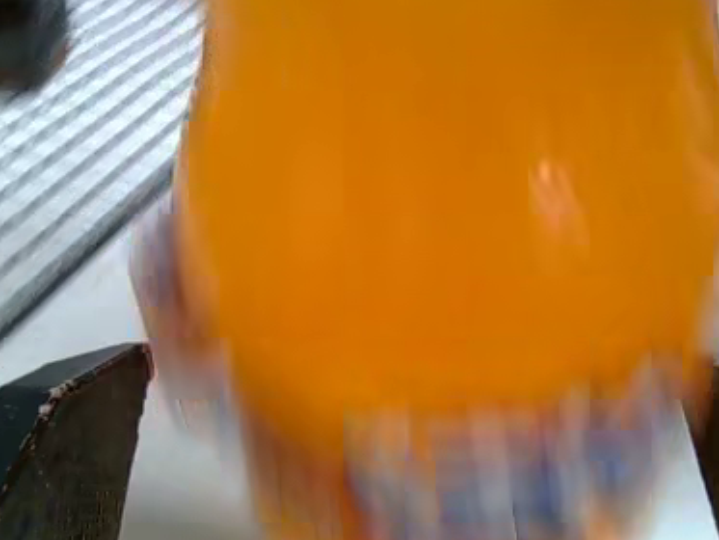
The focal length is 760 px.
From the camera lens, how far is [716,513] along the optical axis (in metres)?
0.088

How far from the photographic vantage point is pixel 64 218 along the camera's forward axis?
0.237 metres

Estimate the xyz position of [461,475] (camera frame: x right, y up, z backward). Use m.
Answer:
(0.010, -0.021, -0.075)

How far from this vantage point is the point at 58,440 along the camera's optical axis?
71 millimetres

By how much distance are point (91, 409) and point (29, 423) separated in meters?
0.011

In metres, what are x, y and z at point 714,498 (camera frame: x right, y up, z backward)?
(0.042, -0.027, -0.088)

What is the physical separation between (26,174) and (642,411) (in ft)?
0.742

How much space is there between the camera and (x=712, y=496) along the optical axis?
0.291ft

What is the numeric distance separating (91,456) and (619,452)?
5.6cm

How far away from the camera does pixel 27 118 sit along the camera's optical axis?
0.917 ft

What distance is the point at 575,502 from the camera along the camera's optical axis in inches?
3.08

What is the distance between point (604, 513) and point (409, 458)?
0.90 inches

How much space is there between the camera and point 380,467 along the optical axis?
0.248ft

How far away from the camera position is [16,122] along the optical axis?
10.88 inches

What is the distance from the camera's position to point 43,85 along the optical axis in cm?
29.8

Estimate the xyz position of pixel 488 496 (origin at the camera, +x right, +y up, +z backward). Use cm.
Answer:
(1.3, -2.3, -7.6)
